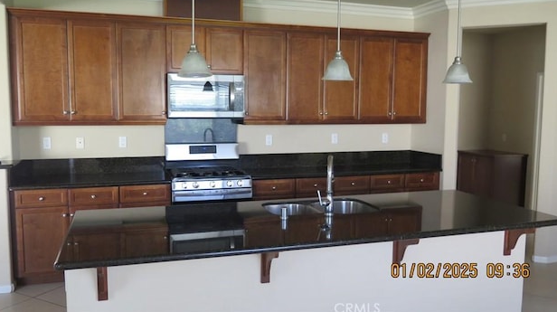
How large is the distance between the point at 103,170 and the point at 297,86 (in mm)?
2024

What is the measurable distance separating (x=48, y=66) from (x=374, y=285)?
3184 millimetres

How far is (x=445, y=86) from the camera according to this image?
16.0 feet

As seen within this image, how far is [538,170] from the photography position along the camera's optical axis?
473 centimetres

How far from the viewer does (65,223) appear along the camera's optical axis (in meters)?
3.99

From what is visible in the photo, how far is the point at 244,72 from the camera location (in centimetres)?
456

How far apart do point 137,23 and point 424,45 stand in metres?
2.91

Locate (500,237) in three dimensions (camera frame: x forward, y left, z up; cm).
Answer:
(298, -136, -50)

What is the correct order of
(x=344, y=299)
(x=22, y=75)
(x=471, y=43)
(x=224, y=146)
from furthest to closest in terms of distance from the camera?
(x=471, y=43) > (x=224, y=146) > (x=22, y=75) > (x=344, y=299)

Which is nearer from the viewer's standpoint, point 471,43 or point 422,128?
point 422,128

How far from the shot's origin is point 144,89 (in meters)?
4.32

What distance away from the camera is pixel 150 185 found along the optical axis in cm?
415

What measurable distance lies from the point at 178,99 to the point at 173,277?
230 centimetres

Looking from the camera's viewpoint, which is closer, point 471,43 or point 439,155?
point 439,155

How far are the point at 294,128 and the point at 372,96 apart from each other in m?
0.87

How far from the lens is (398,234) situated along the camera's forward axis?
2446mm

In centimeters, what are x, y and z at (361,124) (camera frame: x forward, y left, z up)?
(527, -90, 34)

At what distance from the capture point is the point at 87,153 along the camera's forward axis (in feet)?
14.9

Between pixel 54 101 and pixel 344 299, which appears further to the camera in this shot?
pixel 54 101

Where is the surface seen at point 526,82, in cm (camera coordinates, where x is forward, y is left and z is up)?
(615, -314, 93)

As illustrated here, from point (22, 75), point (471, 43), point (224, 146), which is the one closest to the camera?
point (22, 75)

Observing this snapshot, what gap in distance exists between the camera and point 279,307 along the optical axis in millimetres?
2564

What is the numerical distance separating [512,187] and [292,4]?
3294mm
